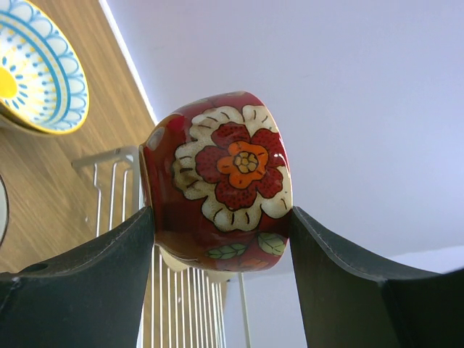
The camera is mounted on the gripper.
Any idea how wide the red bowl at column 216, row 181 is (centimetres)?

7 cm or so.

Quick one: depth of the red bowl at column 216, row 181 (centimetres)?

Around 13 cm.

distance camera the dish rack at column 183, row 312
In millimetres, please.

Depth: 534 mm.

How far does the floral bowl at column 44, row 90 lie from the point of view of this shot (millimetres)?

Close to 297 mm.

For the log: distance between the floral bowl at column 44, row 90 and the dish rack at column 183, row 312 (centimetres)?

approx 43 cm

